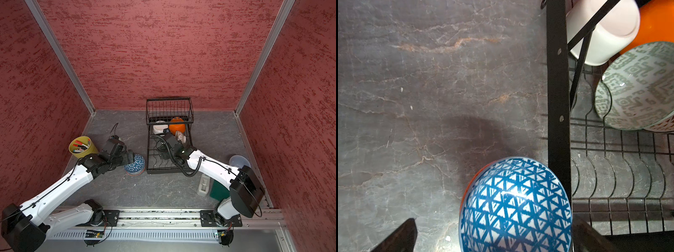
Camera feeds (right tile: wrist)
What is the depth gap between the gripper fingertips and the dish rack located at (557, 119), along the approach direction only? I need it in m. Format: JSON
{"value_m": 0.143}
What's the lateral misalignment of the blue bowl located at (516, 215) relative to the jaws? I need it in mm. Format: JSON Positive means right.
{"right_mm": 30}
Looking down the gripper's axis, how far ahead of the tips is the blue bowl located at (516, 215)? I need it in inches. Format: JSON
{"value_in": 2.8}
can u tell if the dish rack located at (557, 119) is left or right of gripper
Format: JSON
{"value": "right"}
